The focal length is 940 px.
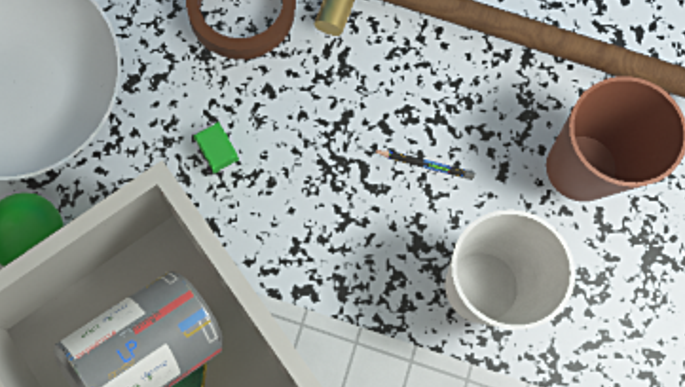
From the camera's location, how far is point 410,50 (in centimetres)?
85.6

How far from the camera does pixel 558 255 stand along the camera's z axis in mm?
728

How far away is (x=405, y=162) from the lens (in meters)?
0.827

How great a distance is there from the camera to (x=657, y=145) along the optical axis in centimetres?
77.3

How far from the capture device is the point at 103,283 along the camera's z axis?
0.786 meters

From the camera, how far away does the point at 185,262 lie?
2.608 ft

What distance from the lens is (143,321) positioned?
66.9 centimetres

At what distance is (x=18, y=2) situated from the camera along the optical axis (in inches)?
32.35

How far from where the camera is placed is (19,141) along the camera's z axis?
0.807 m
